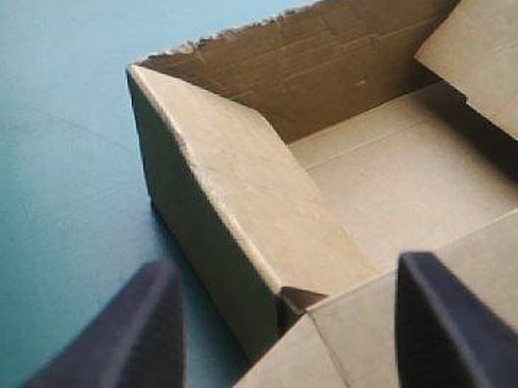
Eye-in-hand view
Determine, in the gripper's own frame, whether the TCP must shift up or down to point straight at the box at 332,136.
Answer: down
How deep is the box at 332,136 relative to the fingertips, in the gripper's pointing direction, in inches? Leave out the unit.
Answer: 14.4
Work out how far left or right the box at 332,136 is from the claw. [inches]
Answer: right by 1.5
